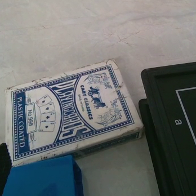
Need to know how long the white-and-blue pack @ (72, 110) is before moving on.
That's around 9 cm.

Now determine: the white-and-blue pack @ (72, 110) or the blue block @ (41, 183), which is farther from the camera?
The white-and-blue pack is deeper.

